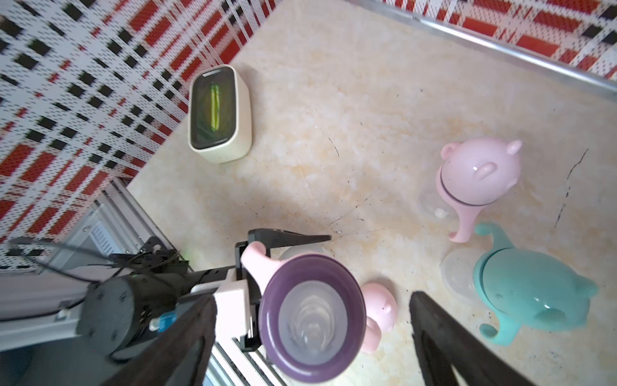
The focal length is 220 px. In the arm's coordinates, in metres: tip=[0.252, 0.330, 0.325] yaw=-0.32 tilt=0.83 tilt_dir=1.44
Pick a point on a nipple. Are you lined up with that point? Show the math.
Nipple: at (312, 317)
Spot straight below the gripper: (321, 305)
Gap right in the image ≈ -0.005 m
Gap up in the image ≈ -0.006 m
Image right, in the arm's axes = (cos(yaw), sin(yaw)) = (cos(-0.32), sin(-0.32)) = (0.949, -0.315)
Image up, in the arm's axes = (-sin(yaw), cos(yaw)) = (0.315, 0.949)
Move = gap right × image right + gap up × image up = -0.005 × (0.949, -0.315) + (-0.006) × (0.315, 0.949) = (-0.007, -0.004) m
New position = tip + move = (0.252, 0.330) + (-0.007, -0.004) = (0.245, 0.326) m
Distance to move = √((-0.007)² + (-0.004)²) = 0.008 m
Lined up (within 0.02 m)? 0.008 < 0.02, so yes
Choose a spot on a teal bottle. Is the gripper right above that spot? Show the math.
Teal bottle: at (531, 293)
Spot straight below the gripper: (321, 305)
Gap right in the image ≈ 0.169 m
Gap up in the image ≈ 0.001 m
Image right, in the arm's axes = (cos(yaw), sin(yaw)) = (cos(-0.32), sin(-0.32)) = (0.949, -0.315)
Image up, in the arm's axes = (-sin(yaw), cos(yaw)) = (0.315, 0.949)
Move = gap right × image right + gap up × image up = 0.169 × (0.949, -0.315) + 0.001 × (0.315, 0.949) = (0.161, -0.052) m
New position = tip + move = (0.252, 0.330) + (0.161, -0.052) = (0.413, 0.278) m
Distance to move = √(0.161² + (-0.052)²) = 0.169 m
Lined up (within 0.02 m)? 0.169 ≥ 0.02, so no
